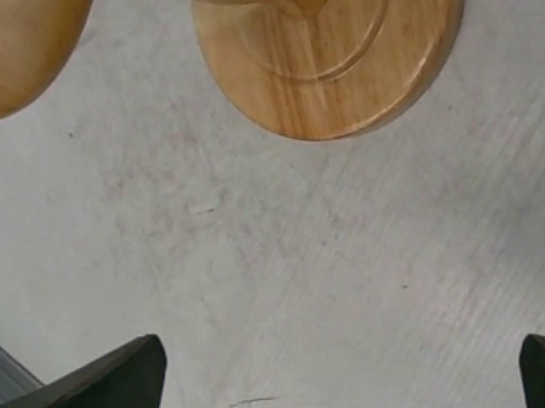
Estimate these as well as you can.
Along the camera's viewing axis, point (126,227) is 461 mm out.
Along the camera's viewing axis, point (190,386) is 451 mm out.
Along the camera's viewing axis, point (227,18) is 361 mm out.
